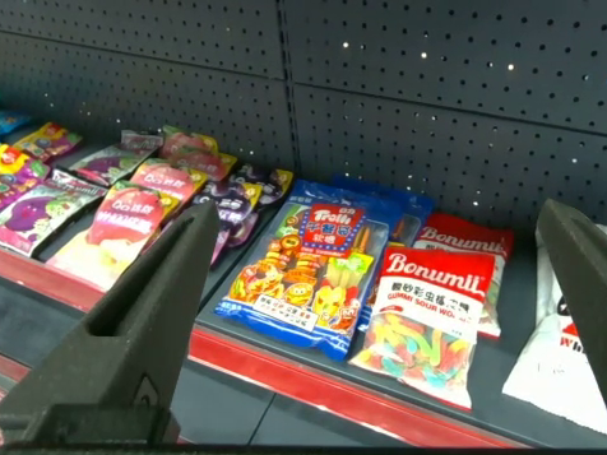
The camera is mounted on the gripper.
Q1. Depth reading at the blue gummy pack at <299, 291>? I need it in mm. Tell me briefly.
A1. Around 476 millimetres.

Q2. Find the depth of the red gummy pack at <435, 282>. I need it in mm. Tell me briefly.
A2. That's 470 millimetres.

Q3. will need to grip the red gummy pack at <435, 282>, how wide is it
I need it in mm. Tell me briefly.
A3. Approximately 110 millimetres.

